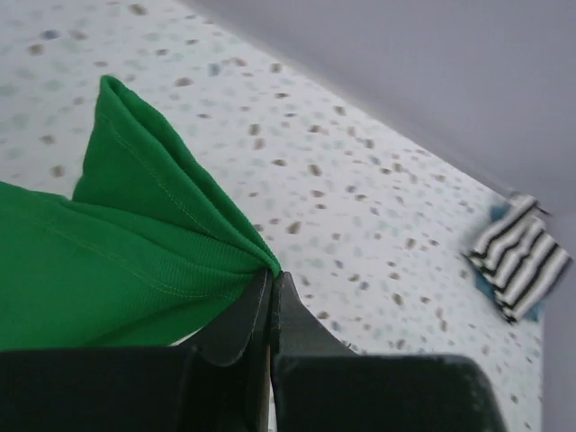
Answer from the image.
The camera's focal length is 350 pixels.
Prompt: Taking the spot at (436, 105) as the closer one, how much farther is the spot at (562, 184)? No need to be exact.
Response: around 12 centimeters

Prompt: Which one is more distant from the lens: the spot at (215, 107) or the spot at (102, 280)?
Response: the spot at (215, 107)

Prompt: How far into the scene is the spot at (488, 43), counting from the camera? No need to be exact.
Response: around 49 centimeters

Prompt: How far into the scene is the spot at (220, 353), counting from the camera? No need to be exact.
Response: around 7 centimeters

Prompt: distance camera the spot at (310, 391)
No need to be exact.
Response: around 3 centimeters

Prompt: how far is it the spot at (310, 391) to the spot at (215, 107)
No need to be exact.
Response: around 51 centimeters

